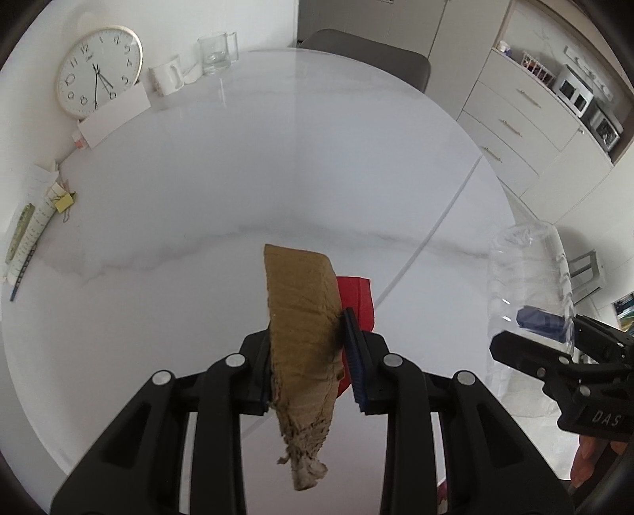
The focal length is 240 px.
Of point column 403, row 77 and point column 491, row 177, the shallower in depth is point column 491, row 177.
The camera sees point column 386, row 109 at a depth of 0.45 m.
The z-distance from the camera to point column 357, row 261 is 0.29 m.
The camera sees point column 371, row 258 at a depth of 0.30 m.
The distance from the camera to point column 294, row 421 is 0.08 m.
